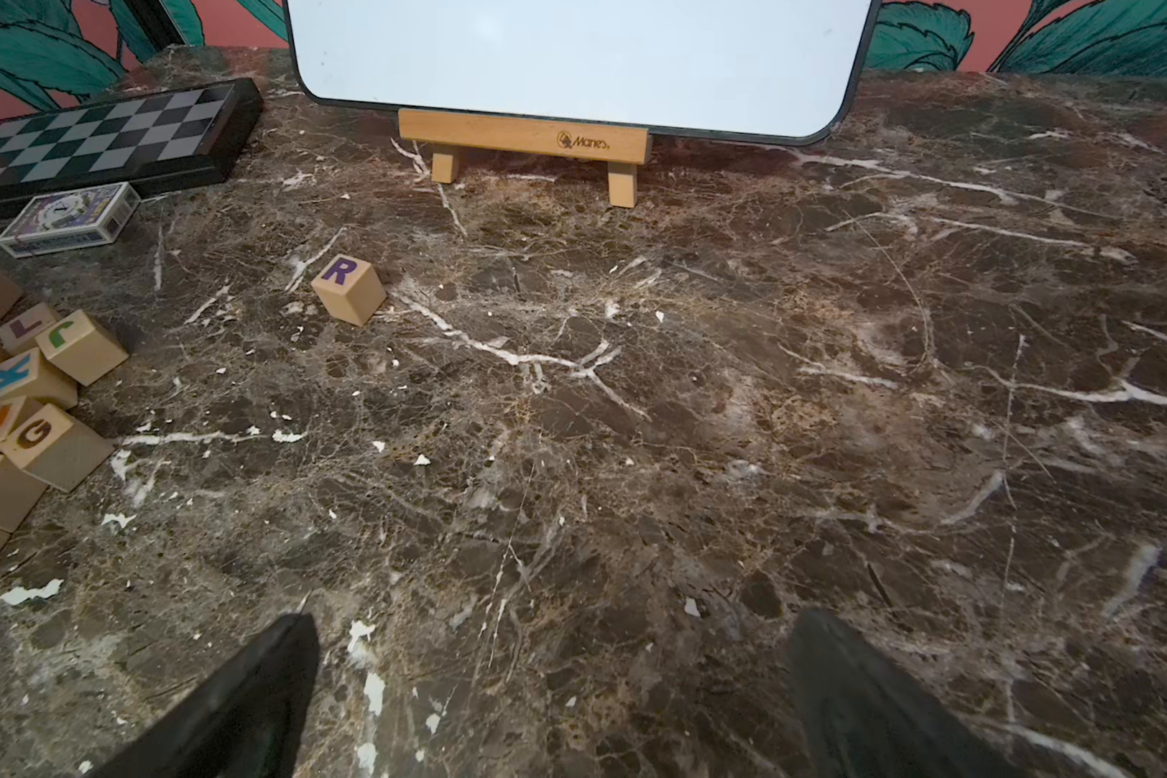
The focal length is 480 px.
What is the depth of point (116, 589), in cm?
24.0
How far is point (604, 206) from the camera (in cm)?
37.2
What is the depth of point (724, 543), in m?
0.22
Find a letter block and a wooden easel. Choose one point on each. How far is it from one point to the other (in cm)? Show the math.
Letter block: at (348, 288), depth ≈ 30.9 cm
Wooden easel: at (617, 144), depth ≈ 32.4 cm
Offset in the image plane ≈ 19.7 cm
Depth offset = 32.4 − 30.9 = 1.5 cm
Straight-line distance = √(offset in the image plane² + depth offset²) = √(19.7² + 1.5²) = 19.8 cm
